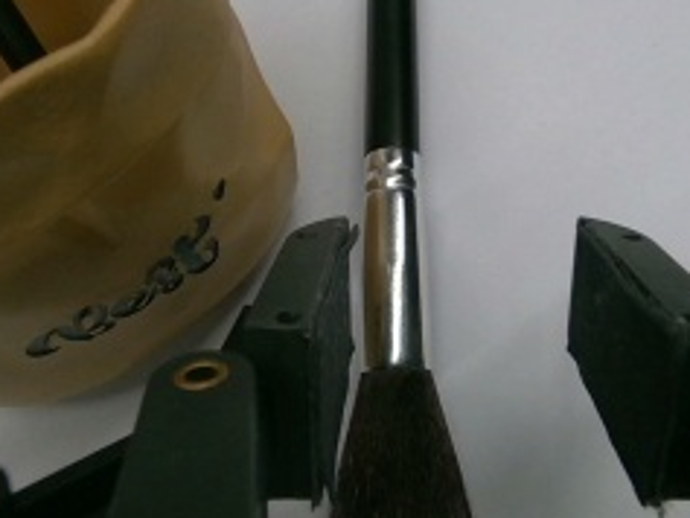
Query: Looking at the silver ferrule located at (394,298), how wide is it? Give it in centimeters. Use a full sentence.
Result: In reality, the silver ferrule located at (394,298) is 1.1 cm wide.
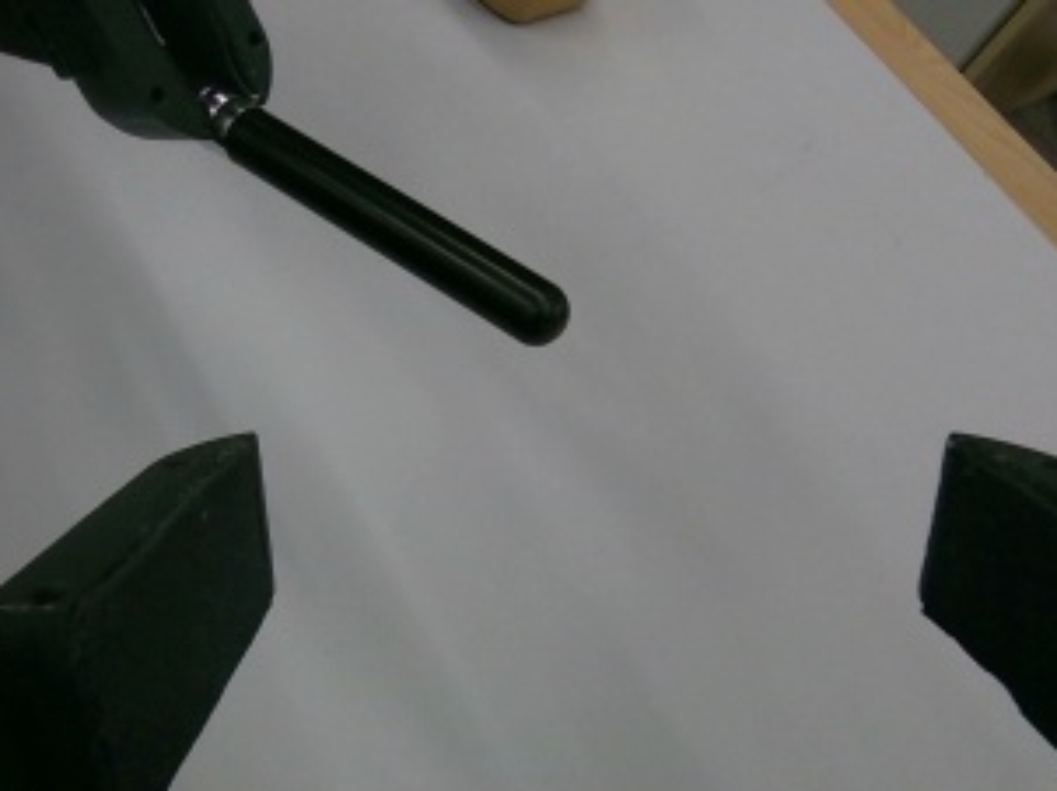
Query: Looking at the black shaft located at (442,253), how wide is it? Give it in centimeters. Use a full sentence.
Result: In reality, the black shaft located at (442,253) is 1.1 cm wide.
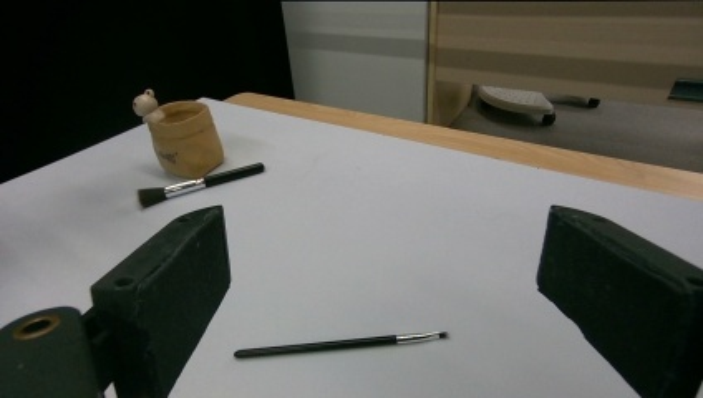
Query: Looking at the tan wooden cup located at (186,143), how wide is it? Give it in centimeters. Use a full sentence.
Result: In reality, the tan wooden cup located at (186,143) is 7.6 cm wide.
